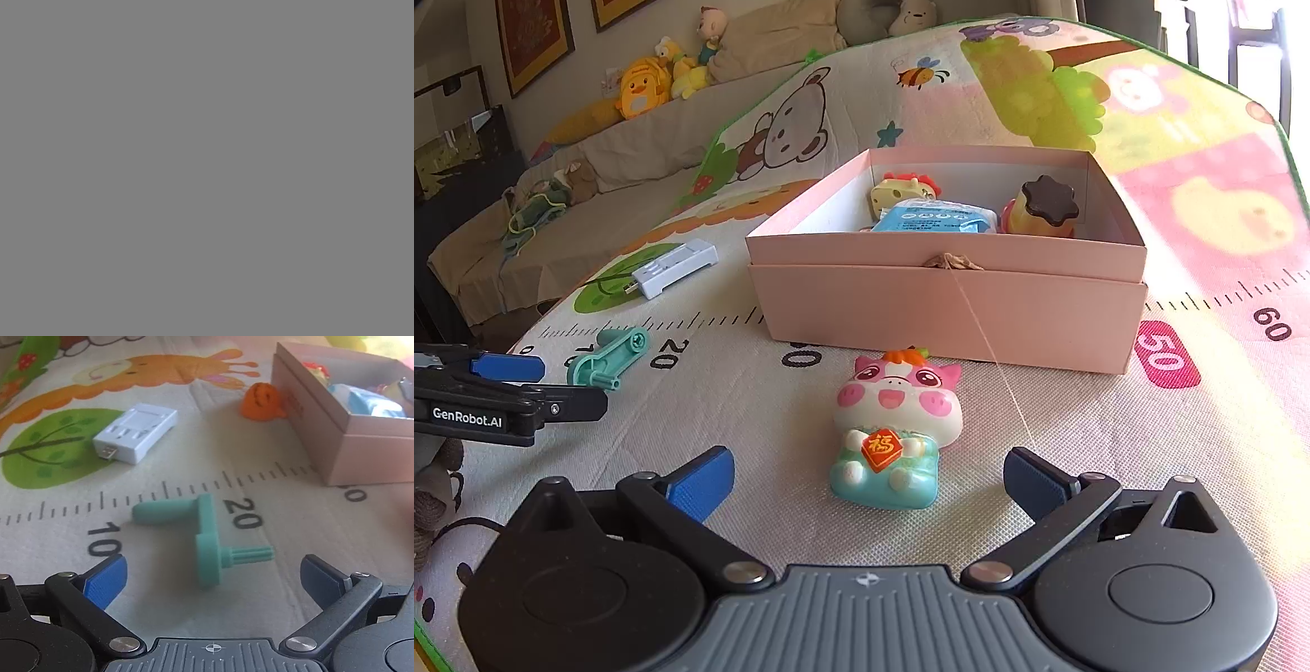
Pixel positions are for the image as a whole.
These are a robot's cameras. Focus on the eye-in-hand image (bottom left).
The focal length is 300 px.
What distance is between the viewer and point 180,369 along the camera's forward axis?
422 mm

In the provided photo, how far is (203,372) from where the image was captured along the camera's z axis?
41.1 cm

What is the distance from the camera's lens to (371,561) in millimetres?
187

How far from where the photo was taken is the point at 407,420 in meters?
0.20

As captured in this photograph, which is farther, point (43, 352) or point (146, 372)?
point (43, 352)

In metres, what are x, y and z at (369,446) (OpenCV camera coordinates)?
(0.129, -0.044, 0.211)

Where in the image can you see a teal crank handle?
[207,537]

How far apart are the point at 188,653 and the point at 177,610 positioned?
111mm

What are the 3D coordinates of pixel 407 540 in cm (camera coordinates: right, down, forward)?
(15.8, 3.2, 19.7)

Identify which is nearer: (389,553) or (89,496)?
(389,553)

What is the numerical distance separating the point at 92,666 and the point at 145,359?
0.53 meters

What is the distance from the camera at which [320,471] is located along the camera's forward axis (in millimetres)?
248

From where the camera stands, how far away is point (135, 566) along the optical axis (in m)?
0.18

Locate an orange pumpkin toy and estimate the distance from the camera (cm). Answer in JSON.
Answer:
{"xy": [261, 403], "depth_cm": 30.4}

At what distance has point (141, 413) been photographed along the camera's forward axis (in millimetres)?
285

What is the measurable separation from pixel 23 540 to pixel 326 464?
0.808ft

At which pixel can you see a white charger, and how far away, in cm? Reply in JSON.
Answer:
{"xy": [136, 433], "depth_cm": 25.9}

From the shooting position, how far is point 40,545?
0.19 meters

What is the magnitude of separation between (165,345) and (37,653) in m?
0.58

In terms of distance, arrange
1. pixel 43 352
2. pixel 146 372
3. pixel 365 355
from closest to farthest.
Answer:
pixel 365 355 < pixel 146 372 < pixel 43 352
